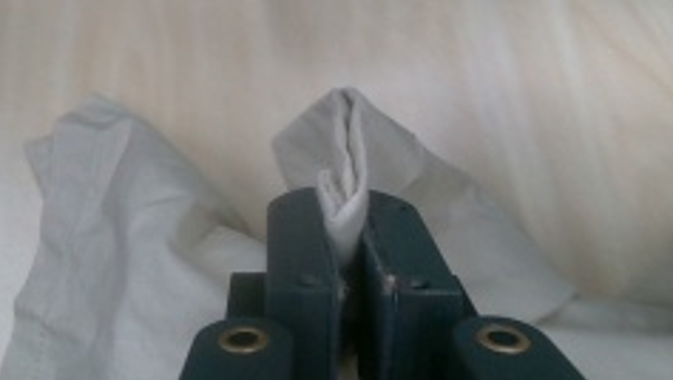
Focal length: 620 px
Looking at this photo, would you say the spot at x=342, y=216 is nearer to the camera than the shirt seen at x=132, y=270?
Yep.
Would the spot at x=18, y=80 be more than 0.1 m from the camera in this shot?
Yep.
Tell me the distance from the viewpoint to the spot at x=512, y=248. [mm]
201 mm.
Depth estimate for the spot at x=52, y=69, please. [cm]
22.3 cm.
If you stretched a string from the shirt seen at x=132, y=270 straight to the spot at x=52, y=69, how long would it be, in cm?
10.0 cm.
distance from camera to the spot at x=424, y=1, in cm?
25.4 cm.
